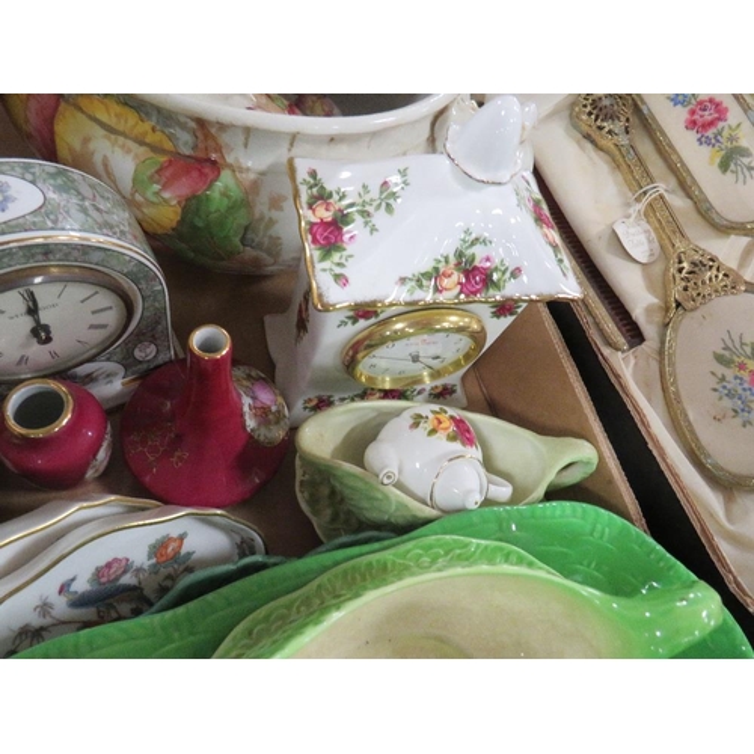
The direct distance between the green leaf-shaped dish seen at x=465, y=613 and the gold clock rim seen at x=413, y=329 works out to 12.4 centimeters.
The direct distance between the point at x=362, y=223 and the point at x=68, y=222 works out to 11.9 centimeters.
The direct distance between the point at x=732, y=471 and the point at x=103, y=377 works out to 33.0 centimeters.
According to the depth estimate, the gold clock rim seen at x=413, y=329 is 45.2 centimeters from the camera.
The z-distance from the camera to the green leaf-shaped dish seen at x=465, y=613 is 42.5 centimeters.
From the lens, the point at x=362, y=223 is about 42.9 centimeters away.
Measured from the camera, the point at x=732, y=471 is 54.4 centimeters away.
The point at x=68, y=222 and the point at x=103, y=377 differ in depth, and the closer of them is the point at x=68, y=222.
